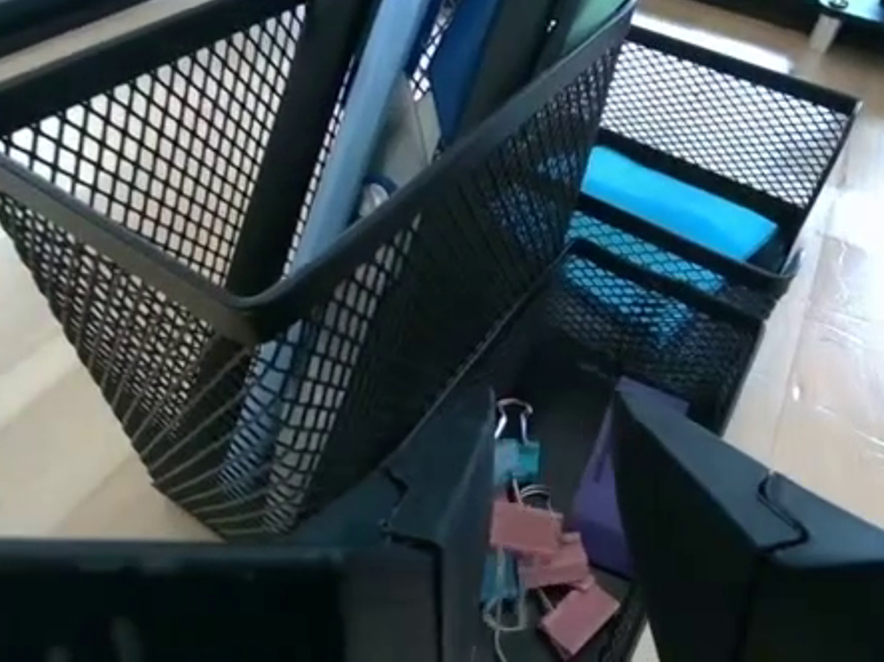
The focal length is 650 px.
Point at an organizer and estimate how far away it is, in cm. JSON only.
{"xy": [102, 234], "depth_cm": 7.1}
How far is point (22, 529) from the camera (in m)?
0.143
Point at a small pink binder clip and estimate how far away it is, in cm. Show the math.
Pixel: (563, 569)
Edges: (520, 564), (588, 556)
Size in pixels = √((588 − 520)² + (564 − 556)²) = 68 px
Real size ≈ 1.5 cm
Depth = focal length × real size ÷ size in pixels = 650 × 1.5 ÷ 68 = 14.3 cm
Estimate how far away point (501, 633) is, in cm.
13.8
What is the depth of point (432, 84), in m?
0.122
